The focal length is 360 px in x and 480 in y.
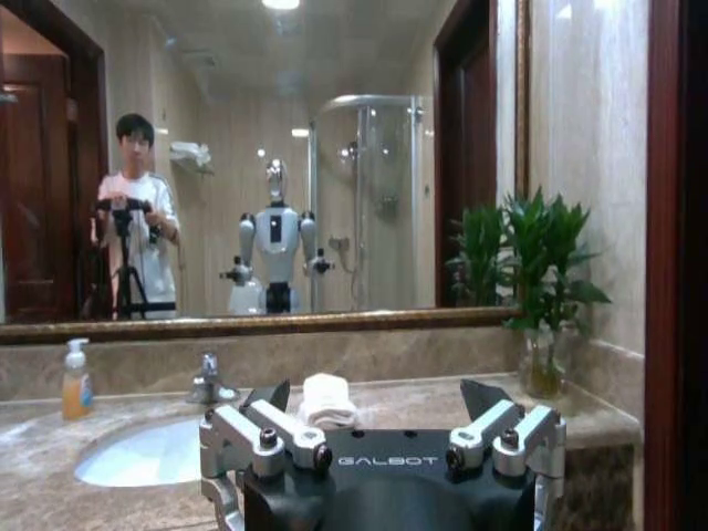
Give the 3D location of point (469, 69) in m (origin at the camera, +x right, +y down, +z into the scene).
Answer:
(0.631, -0.851, 2.019)

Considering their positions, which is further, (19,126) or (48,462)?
(19,126)

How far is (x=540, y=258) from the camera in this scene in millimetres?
987

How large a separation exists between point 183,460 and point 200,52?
278.8 cm

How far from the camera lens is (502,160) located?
4.752ft

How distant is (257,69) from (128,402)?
2.653 meters

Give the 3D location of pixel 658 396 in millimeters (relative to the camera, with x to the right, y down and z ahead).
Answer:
(671, 214, 791)

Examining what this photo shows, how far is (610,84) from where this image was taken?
0.928 m

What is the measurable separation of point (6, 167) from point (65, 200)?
339 millimetres

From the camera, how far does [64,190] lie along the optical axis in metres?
2.158

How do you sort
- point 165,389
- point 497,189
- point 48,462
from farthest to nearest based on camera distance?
point 497,189 > point 165,389 > point 48,462

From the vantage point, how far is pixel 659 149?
0.772m

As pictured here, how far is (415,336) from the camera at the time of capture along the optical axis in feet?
3.762

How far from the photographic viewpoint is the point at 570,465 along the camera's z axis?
82.7 centimetres

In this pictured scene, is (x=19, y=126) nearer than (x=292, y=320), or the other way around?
(x=292, y=320)

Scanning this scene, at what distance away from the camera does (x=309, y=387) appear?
91.6 cm

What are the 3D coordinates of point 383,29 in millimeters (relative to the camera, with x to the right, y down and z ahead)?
(195, -1406, 2782)

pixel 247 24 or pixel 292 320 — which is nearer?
pixel 292 320

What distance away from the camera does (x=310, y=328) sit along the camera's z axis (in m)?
1.112

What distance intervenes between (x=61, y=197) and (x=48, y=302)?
1.611 ft

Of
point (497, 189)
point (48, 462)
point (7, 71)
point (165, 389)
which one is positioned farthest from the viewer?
point (7, 71)

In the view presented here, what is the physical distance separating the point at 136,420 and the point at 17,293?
1.917m

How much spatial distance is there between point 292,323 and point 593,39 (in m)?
1.048
